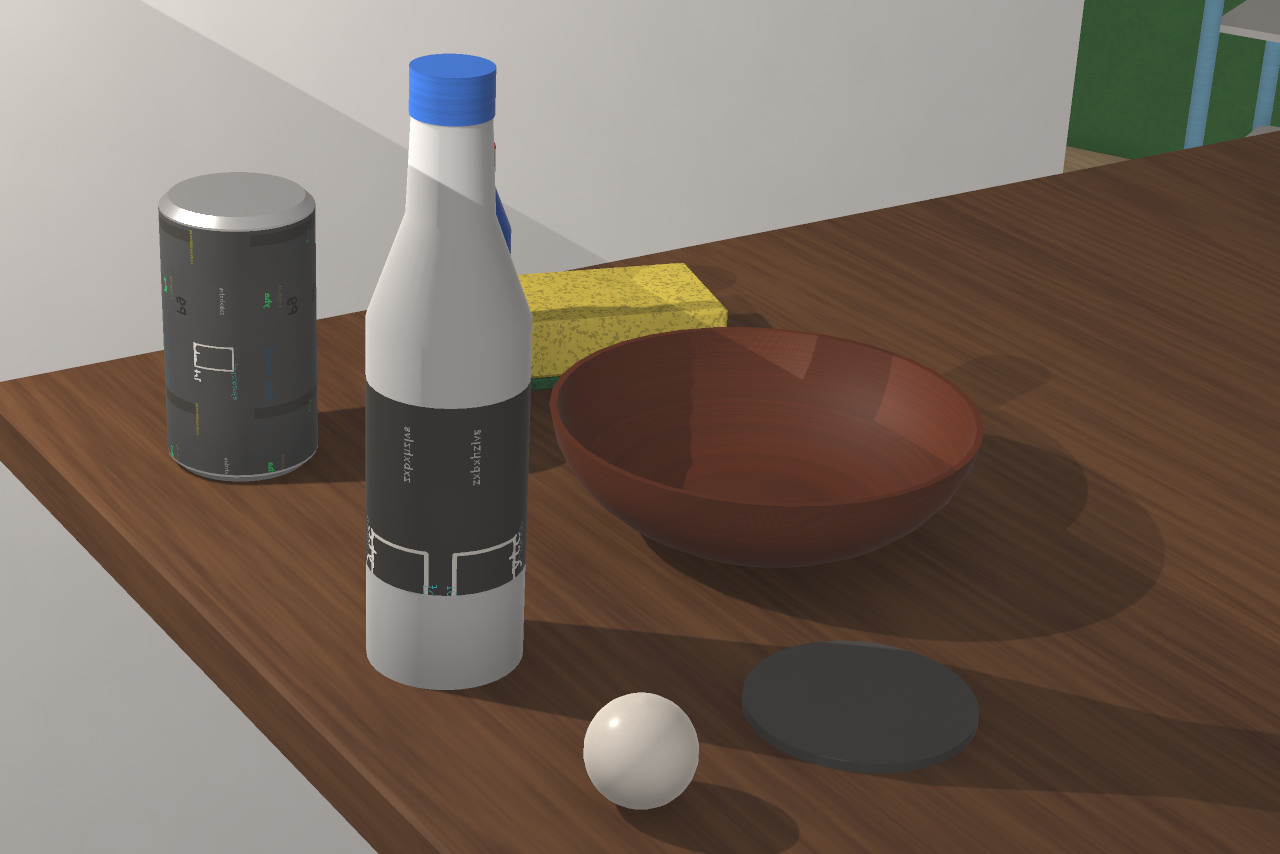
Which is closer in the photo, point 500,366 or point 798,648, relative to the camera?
point 500,366

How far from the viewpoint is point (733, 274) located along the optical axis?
1.302m

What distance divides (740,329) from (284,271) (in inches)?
8.38

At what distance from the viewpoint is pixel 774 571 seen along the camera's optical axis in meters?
0.991

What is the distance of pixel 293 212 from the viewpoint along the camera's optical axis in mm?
1007

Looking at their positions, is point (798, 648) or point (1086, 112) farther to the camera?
point (1086, 112)

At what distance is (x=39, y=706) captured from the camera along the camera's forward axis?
155.1 cm

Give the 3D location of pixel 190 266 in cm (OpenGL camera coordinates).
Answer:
(-18.8, 6.7, -100.3)

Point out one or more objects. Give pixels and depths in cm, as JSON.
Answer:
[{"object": "bottle", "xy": [447, 404], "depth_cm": 84.5}, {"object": "can", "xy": [239, 324], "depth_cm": 101.0}]

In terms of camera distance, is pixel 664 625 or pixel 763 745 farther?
pixel 664 625

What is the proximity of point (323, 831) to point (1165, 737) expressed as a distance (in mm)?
958

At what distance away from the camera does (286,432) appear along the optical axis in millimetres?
1040

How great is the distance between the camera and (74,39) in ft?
4.576

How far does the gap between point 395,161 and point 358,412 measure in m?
0.466

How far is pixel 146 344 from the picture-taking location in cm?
149.7

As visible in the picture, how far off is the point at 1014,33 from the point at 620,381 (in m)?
0.857

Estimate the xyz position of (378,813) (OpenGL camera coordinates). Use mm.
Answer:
(-91, -135, -838)

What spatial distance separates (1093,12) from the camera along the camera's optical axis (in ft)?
13.843
